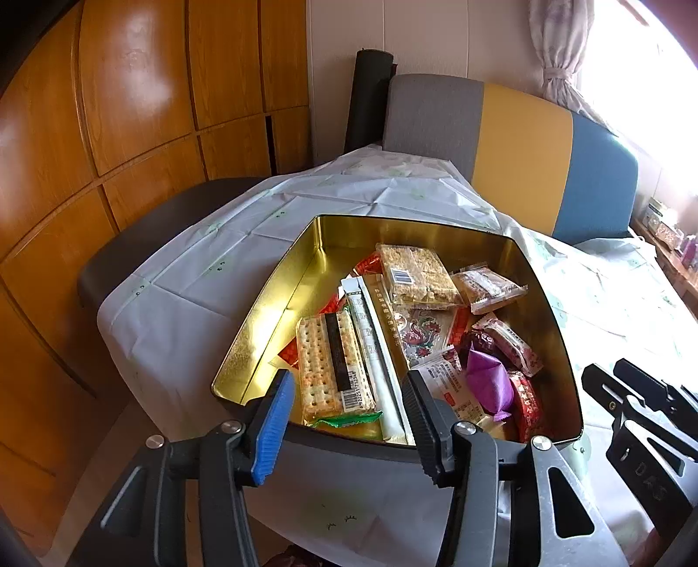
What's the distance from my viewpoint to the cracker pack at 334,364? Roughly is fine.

~0.20 metres.

